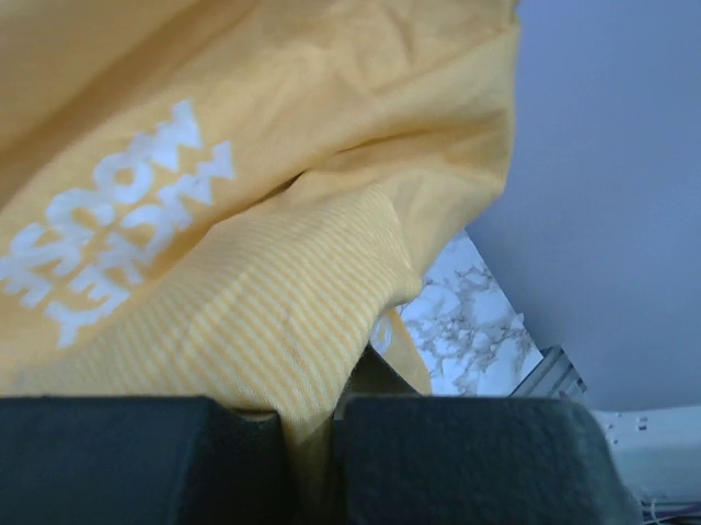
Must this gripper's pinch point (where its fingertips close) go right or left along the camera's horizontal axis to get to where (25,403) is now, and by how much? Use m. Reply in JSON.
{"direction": "left", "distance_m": 0.018}

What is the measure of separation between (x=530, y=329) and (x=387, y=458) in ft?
2.695

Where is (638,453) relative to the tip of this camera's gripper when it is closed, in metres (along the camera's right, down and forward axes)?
(0.263, 0.149, 0.234)

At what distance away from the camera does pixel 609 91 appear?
59.4cm

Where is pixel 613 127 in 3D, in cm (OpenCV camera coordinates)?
(36.8, -20.0, 60.2)

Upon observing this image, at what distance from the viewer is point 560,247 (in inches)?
27.58

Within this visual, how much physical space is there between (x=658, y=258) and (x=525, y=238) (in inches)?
7.69

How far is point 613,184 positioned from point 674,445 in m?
0.391

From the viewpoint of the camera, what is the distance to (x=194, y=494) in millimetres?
30

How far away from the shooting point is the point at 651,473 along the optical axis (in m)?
0.380

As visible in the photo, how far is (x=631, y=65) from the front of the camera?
570mm

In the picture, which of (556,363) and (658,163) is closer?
(658,163)

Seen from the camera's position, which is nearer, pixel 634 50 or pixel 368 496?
pixel 368 496

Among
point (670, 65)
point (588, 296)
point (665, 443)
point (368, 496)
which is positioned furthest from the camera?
point (588, 296)

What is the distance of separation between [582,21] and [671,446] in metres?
0.553

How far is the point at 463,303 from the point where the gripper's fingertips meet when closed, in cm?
55.2

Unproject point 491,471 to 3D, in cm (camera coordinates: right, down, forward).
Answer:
(1.0, 1.4, 3.0)

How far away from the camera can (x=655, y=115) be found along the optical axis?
565 mm

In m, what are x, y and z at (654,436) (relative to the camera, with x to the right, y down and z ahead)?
(0.267, 0.150, 0.378)

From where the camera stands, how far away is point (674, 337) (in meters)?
0.624

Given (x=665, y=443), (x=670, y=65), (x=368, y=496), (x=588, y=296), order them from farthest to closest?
(x=588, y=296), (x=670, y=65), (x=665, y=443), (x=368, y=496)

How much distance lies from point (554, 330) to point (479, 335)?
186 millimetres

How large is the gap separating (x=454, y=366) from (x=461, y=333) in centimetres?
6.1

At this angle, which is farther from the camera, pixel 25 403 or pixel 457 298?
pixel 457 298

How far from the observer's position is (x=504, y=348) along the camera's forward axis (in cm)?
68.0

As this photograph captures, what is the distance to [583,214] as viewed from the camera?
2.169 feet

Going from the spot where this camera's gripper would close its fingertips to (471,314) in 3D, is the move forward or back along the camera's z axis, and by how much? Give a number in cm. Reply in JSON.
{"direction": "forward", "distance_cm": 52.0}
